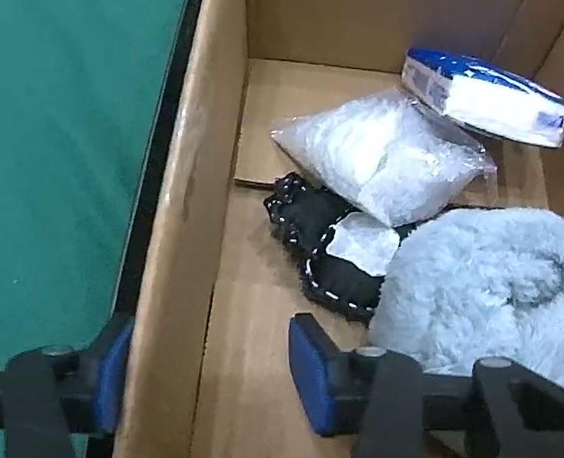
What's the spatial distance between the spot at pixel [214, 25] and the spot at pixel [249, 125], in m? 0.086 m
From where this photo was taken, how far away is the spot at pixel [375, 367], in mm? It's about 101 mm away.
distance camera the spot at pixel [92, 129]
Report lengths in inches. I'd estimate 10.3 in.
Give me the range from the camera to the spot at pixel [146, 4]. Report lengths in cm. That's 29.3 cm.
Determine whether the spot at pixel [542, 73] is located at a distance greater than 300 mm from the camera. no
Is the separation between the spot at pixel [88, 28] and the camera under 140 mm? no
